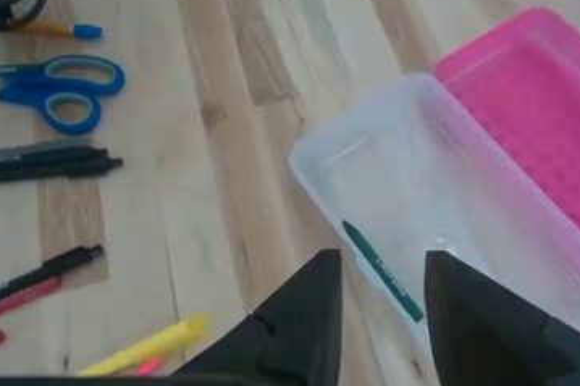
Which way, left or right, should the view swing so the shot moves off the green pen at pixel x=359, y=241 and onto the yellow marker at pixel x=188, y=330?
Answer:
left
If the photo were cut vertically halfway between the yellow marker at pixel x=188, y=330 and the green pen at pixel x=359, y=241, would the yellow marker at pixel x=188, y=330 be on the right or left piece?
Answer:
left
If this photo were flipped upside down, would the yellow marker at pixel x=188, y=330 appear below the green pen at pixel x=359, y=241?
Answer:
no
